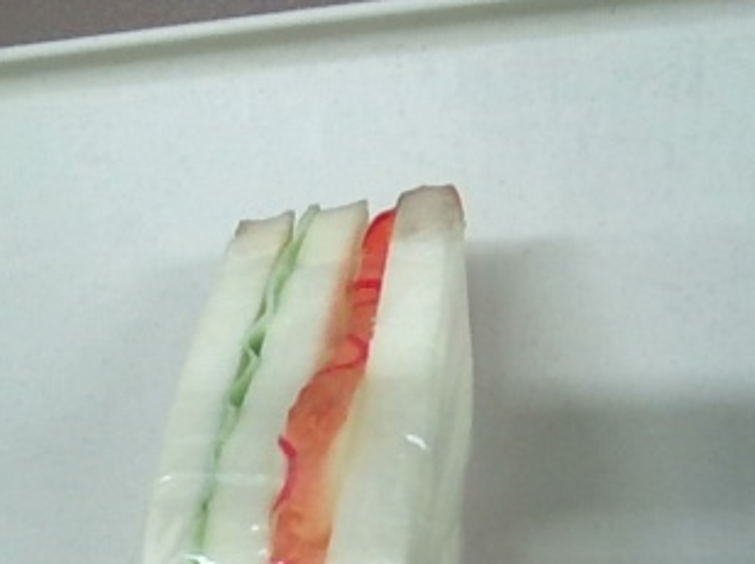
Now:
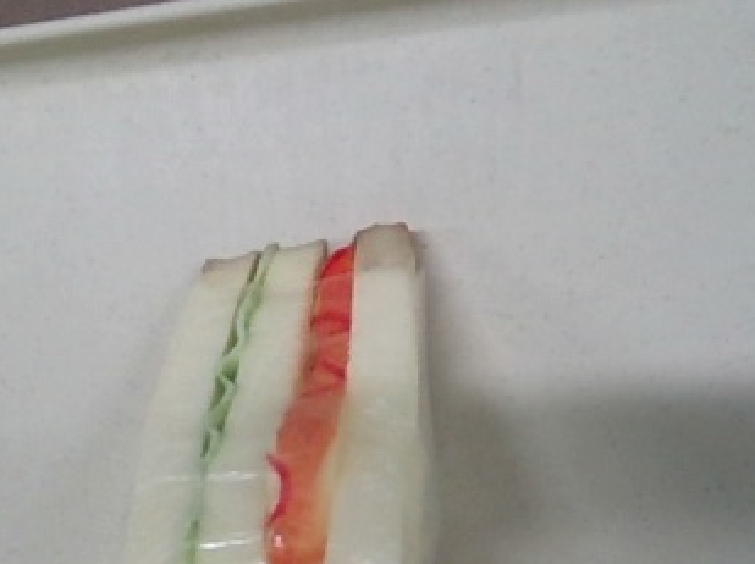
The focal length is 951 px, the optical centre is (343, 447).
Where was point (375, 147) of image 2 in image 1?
[562, 133]
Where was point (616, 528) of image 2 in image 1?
out of view
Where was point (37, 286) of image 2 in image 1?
hidden
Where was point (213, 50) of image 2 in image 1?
[418, 41]
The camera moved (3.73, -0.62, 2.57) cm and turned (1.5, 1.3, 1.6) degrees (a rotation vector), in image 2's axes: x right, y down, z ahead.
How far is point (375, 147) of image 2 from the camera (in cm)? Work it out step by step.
Same point in image 1: (562, 133)
Lens distortion: small
Corrected for the turn = (562, 133) rotated by (-1.5, -1.3, -1.6) degrees = (529, 156)
Parallax in x = 529 − 375 = 154 px
Pixels from centre = 529 − 343 = 186 px
Depth = (focal length × move right − pixels from centre × move ahead) / parallax = (951 × 3.73 − 186 × 2.57) / 154 = (3547.23 − 478.02) / 154 = 3069.21 / 154 = 19.9 cm
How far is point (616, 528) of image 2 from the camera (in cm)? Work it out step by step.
Same point in image 1: out of view, so can't triangulate
Depth ≈ 20.1 cm
